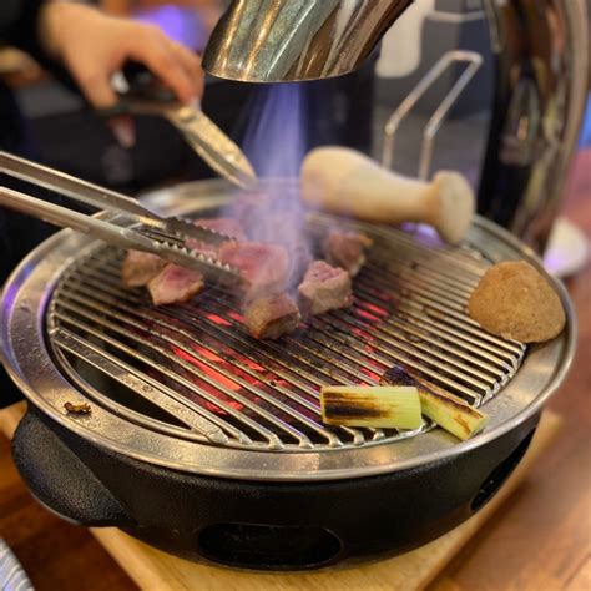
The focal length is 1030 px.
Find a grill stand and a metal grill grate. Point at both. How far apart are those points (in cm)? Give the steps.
Grill stand: at (261, 504), depth ≈ 55.2 cm
Metal grill grate: at (283, 373), depth ≈ 62.9 cm
Gap across the image ≈ 6.5 cm
Depth gap = 62.9 − 55.2 = 7.7 cm
Straight-line distance = √(gap across the image² + depth gap²) = √(6.5² + 7.7²) = 10.1 cm
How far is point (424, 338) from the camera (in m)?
0.671
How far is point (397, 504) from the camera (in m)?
0.565
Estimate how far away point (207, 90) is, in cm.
88.3
